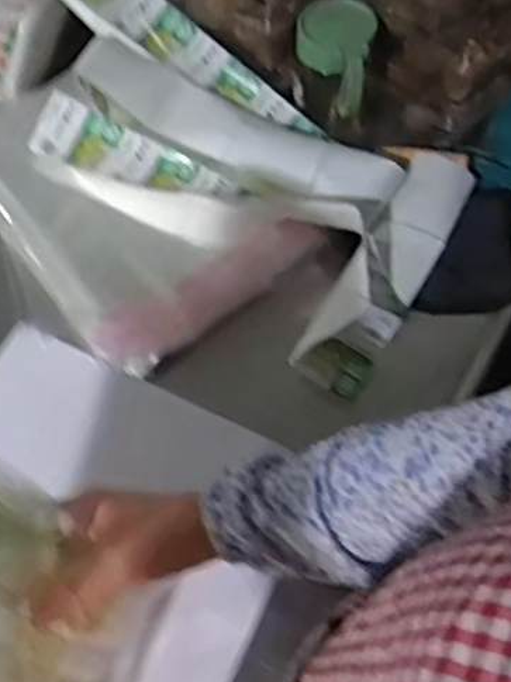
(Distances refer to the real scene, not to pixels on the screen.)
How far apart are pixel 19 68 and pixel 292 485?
1.745ft

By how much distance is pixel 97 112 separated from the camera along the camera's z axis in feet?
2.342

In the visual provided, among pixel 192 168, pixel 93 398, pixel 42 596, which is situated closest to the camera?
pixel 42 596

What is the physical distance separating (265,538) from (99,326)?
0.841ft

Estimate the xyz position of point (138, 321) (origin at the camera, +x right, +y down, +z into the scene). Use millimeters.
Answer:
(-101, -17, 657)

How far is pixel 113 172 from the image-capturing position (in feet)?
2.354

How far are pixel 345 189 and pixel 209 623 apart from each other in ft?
1.222

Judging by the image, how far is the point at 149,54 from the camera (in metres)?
0.722

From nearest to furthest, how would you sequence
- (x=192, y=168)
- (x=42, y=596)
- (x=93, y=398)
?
(x=42, y=596)
(x=93, y=398)
(x=192, y=168)

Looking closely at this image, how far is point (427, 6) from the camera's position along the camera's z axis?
2.224ft

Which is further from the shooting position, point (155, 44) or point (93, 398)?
point (155, 44)

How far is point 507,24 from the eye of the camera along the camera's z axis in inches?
27.30

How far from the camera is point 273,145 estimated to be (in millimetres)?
704

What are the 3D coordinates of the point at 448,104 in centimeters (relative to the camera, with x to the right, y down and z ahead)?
(17.4, -22.0, 74.9)

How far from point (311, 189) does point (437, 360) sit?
224 mm

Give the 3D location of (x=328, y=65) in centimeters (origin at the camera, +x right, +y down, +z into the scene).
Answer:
(6.2, -24.6, 70.3)

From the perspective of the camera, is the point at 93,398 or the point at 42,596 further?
the point at 93,398

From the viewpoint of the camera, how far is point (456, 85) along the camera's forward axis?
72.5 cm

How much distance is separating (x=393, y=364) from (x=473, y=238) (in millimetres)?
163

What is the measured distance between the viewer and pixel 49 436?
0.643m

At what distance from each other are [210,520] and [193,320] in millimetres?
231

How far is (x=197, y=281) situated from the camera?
0.677 m

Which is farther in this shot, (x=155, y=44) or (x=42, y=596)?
(x=155, y=44)
